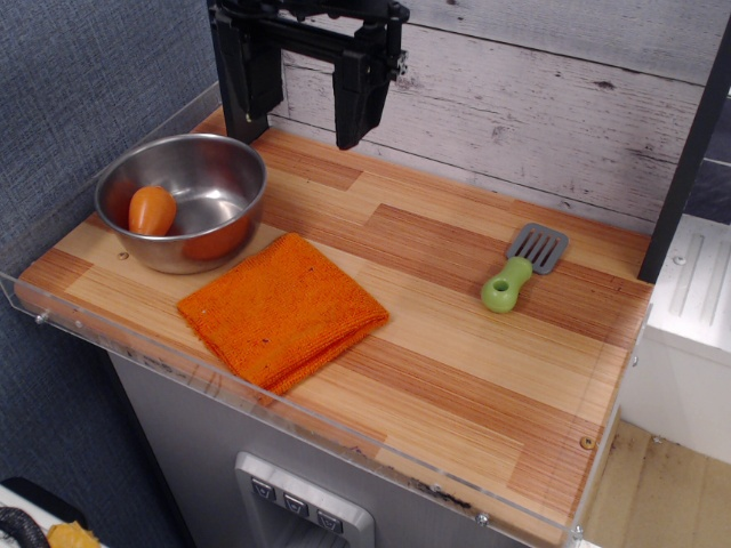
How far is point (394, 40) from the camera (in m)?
0.293
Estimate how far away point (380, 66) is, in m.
0.301
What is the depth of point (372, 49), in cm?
29.7
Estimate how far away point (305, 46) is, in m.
0.314
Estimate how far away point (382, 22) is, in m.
0.285
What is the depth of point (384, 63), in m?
0.299
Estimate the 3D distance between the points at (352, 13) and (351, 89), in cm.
3.2
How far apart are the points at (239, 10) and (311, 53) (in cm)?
4.0
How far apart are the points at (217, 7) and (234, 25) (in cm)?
2.0
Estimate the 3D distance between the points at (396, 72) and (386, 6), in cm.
2.7
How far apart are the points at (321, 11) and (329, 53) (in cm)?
2.2
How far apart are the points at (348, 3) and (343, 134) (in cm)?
5.8
